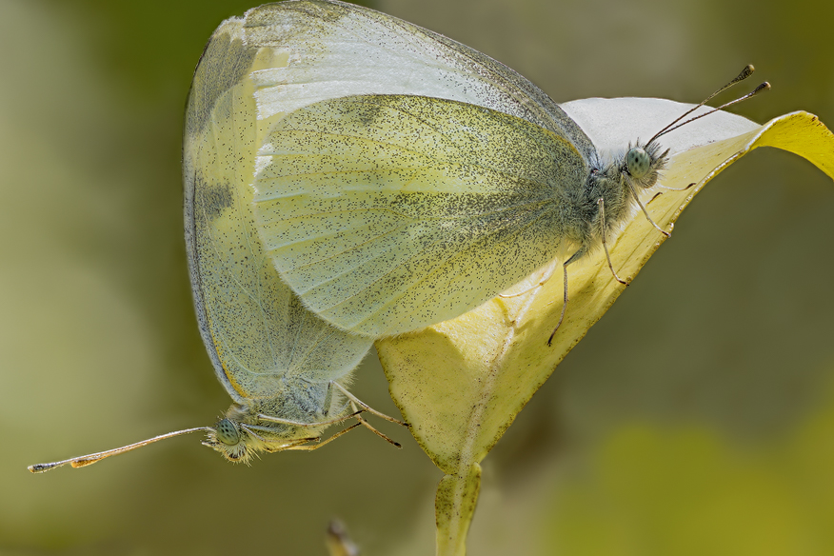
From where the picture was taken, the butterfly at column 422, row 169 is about 7.1 centimetres away.
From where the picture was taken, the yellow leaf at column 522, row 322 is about 5.9 centimetres away.
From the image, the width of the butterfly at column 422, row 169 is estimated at 2.8 centimetres.
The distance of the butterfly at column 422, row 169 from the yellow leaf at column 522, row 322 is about 1.6 centimetres.
